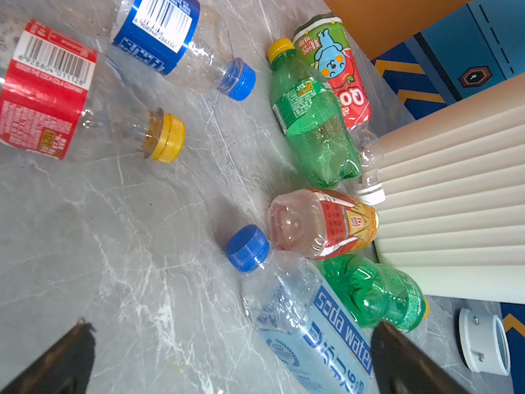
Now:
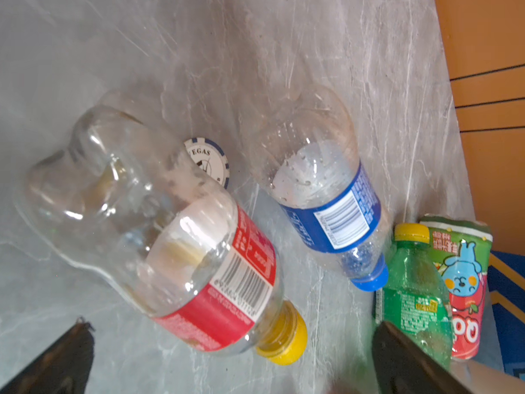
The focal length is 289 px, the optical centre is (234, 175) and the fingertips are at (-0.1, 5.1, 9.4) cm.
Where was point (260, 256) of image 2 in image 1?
[70, 43]
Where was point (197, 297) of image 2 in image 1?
[9, 76]
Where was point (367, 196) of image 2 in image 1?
out of view
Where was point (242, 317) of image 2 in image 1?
[70, 87]
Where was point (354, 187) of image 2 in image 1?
out of view
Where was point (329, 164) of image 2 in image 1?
out of view
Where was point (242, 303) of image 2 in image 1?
[63, 74]
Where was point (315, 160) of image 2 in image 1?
out of view
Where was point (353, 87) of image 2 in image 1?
out of view
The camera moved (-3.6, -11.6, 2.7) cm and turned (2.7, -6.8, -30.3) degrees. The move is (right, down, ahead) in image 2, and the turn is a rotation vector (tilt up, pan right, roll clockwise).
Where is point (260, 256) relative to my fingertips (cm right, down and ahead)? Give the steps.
In image 1: (70, 43)
Lens distortion: small
Corrected for the turn = (70, 43) rotated by (-2.7, 6.8, 30.3) degrees = (192, 12)
Parallax in y = 12 - 256 = -244 px
Pixels from centre = 12 - 175 = -163 px
Depth = (focal length * move down - pixels from centre * move ahead) / parallax = (289 * (-11.6) - (-163) * 2.7) / (-244) = (-3352.4 - (-440.1)) / (-244) = -2912.3 / (-244) = 11.9 cm
Right of the camera ~ 1.1 cm
Down from the camera ~ 3.1 cm
Offset = (right, down, depth) - fingertips = (1.1, 3.1, 11.9) - (-0.1, 5.1, 9.4) = (1.2, -2.0, 2.5) cm
Between the fingers? no
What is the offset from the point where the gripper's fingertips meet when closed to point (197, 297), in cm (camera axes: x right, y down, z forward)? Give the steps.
In image 1: (9, 76)
Lens distortion: small
Corrected for the turn = (9, 76) rotated by (-2.7, 6.8, 30.3) degrees = (130, 14)
Parallax in y = 14 - 297 = -283 px
Pixels from centre = 14 - 175 = -161 px
Depth = (focal length * move down - pixels from centre * move ahead) / parallax = (289 * (-11.6) - (-161) * 2.7) / (-283) = (-3352.4 - (-434.7)) / (-283) = -2917.7 / (-283) = 10.3 cm
Right of the camera ~ -1.3 cm
Down from the camera ~ 4.1 cm
Offset = (right, down, depth) - fingertips = (-1.3, 4.1, 10.3) - (-0.1, 5.1, 9.4) = (-1.2, -1.0, 0.9) cm
Between the fingers? maybe
